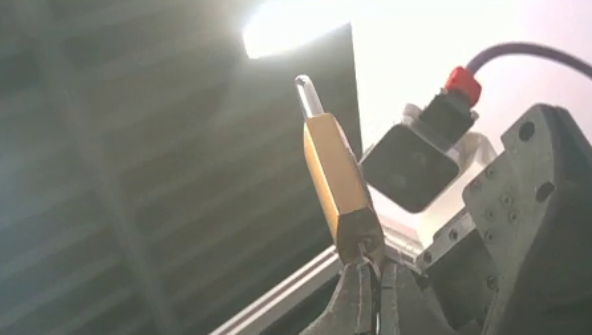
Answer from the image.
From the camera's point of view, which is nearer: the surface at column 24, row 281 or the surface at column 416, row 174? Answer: The surface at column 416, row 174.
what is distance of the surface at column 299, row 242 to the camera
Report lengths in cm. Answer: 304 centimetres.
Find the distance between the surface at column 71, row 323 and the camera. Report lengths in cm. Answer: 232 centimetres.
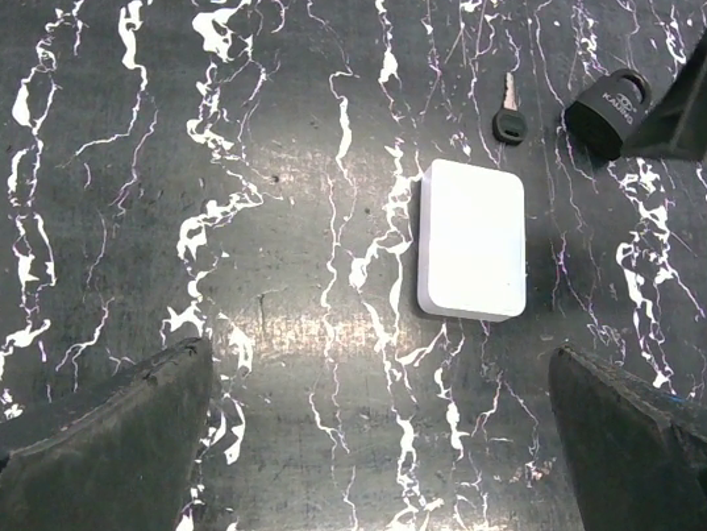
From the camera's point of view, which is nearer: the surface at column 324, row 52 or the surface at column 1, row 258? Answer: The surface at column 1, row 258.
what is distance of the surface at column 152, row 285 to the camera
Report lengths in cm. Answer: 34 centimetres.
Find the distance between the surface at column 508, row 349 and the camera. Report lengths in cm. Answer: 39 centimetres.
